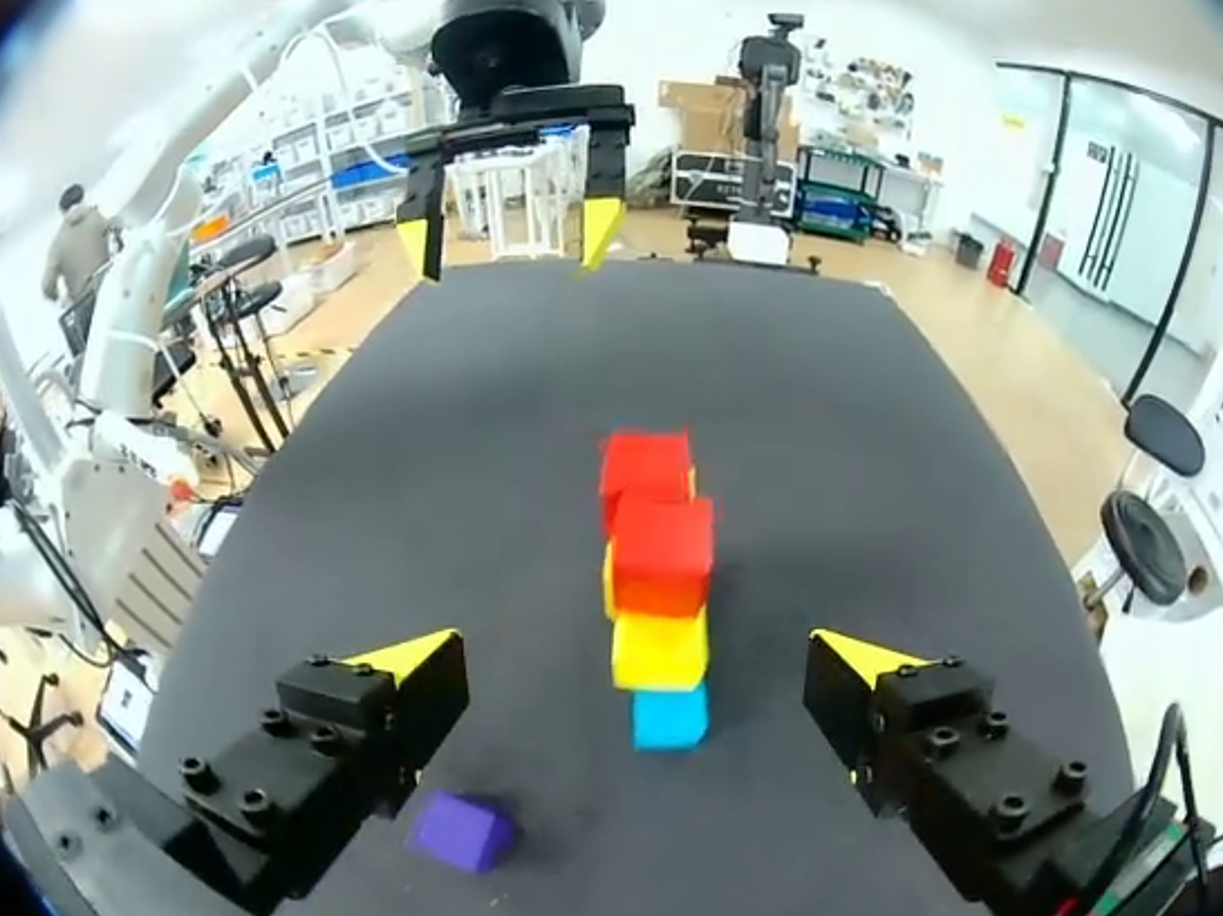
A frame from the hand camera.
Operator: narrower than 0.6 inches, the red cube at [661, 538]? Format: JSON
Robot: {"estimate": false}
Operator: How far back from the lens is the blue cube at [670, 717]? In inches, please. Format: JSON
Robot: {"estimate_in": 7.2}
Operator: Camera distance of the yellow cube at [661, 655]? In inches, please. Format: JSON
Robot: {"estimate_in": 5.9}
